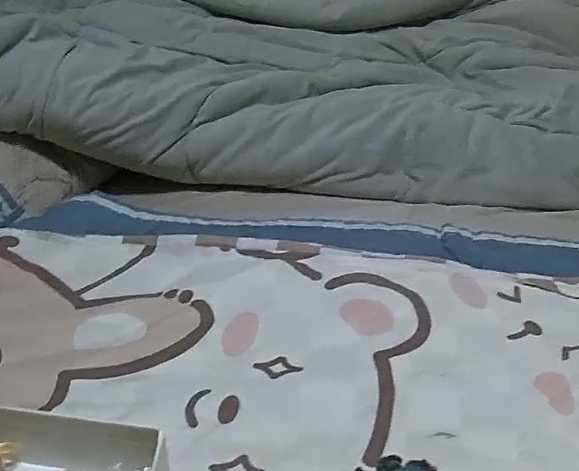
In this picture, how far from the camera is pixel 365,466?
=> 14 inches.
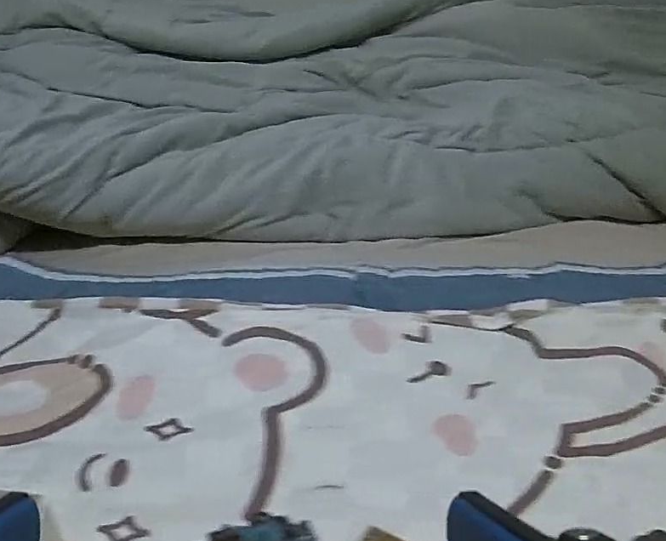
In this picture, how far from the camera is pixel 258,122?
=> 32 inches.
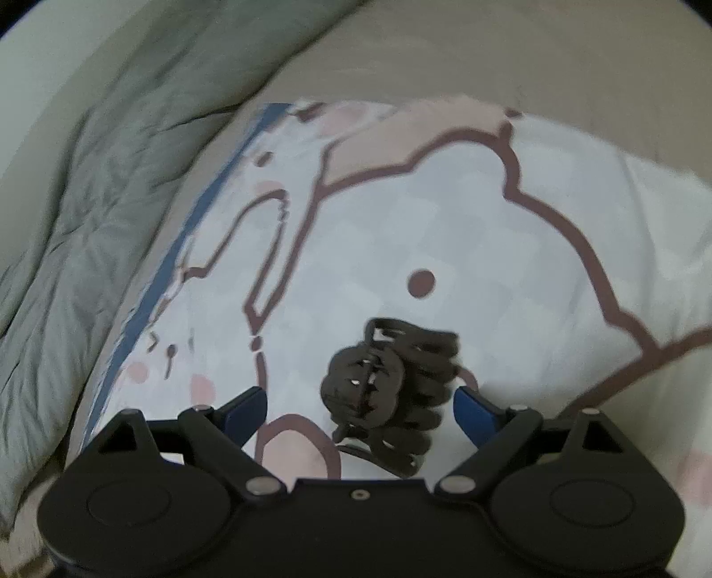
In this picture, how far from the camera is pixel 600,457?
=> 2 inches.
